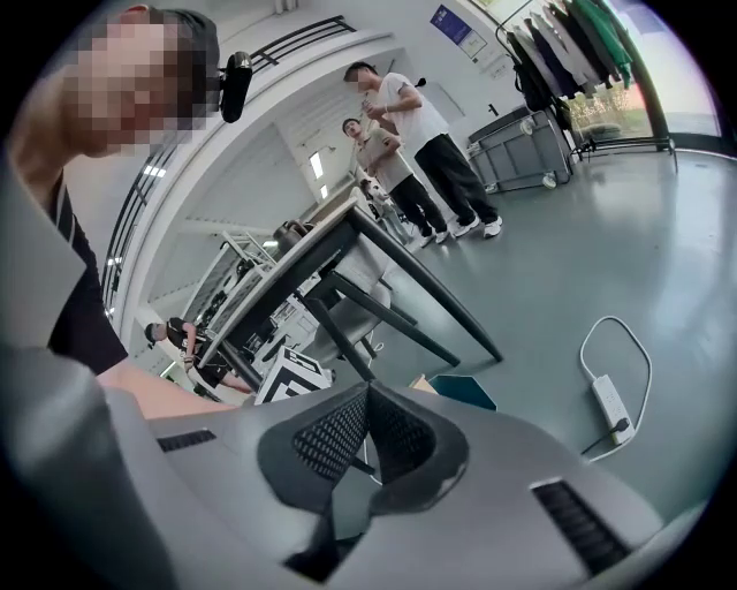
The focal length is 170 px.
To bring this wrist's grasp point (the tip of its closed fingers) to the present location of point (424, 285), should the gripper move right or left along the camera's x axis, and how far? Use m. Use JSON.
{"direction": "right", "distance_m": 0.154}

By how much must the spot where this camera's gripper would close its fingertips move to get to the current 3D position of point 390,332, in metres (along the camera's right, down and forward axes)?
(0.157, 0.192, 1.083)

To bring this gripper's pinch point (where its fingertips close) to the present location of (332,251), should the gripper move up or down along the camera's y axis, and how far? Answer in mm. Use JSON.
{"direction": "up", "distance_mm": 163}

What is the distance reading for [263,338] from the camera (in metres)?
2.61

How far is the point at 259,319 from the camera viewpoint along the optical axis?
401 mm

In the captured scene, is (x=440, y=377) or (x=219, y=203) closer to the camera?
(x=440, y=377)

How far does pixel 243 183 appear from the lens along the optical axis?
89.32 inches

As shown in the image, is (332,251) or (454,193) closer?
(332,251)

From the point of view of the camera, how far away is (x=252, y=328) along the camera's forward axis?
15.83 inches

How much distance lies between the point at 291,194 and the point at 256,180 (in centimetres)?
166.1

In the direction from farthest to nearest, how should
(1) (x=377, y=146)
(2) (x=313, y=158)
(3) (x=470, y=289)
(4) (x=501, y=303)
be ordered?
(2) (x=313, y=158) → (1) (x=377, y=146) → (3) (x=470, y=289) → (4) (x=501, y=303)

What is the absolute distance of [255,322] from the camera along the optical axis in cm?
39.9

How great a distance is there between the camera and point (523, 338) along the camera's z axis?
534mm

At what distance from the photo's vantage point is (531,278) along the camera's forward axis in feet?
2.21

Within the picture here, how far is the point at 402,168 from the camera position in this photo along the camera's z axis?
4.602ft

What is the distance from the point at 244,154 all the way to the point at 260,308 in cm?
288.1

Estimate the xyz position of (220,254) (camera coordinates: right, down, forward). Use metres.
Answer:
(-1.723, -0.499, 1.631)

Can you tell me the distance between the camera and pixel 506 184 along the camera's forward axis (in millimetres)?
1454

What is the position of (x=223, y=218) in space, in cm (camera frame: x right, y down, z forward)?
(-275.0, -149.2, 257.2)

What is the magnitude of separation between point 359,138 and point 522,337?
77.17 inches

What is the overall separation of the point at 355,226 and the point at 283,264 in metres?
0.19

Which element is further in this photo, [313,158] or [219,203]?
[313,158]

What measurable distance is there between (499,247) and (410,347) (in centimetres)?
90.9

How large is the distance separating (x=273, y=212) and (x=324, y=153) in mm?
2147

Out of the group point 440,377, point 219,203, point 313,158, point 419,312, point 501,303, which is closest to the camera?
point 440,377

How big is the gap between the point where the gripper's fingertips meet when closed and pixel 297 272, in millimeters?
353

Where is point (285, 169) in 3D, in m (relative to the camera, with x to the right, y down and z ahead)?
(-1.696, -2.562, 2.855)
